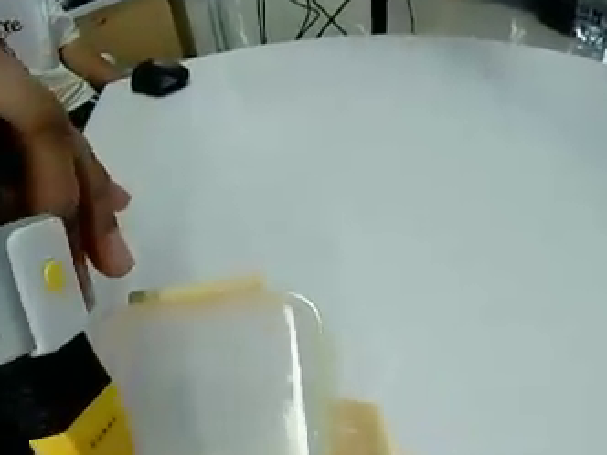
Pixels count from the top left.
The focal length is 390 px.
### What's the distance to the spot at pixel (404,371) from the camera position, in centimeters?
Depth: 20.7 centimeters.

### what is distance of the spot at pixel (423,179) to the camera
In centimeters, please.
I'd say 31.8 centimeters.

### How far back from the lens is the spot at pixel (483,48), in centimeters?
55.1 centimeters or so.

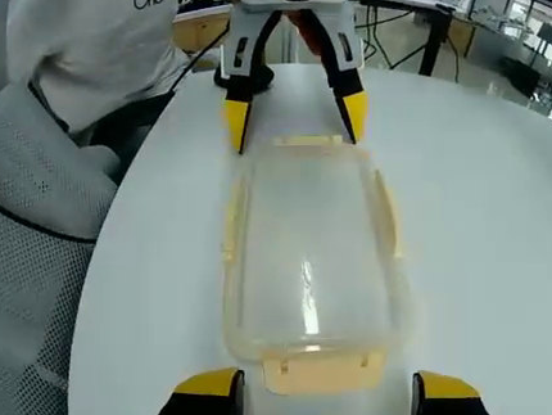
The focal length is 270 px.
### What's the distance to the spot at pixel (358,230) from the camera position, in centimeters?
Depth: 18.7 centimeters.

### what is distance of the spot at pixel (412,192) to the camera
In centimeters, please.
I'd say 21.1 centimeters.

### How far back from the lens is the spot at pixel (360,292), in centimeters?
15.7 centimeters or so.

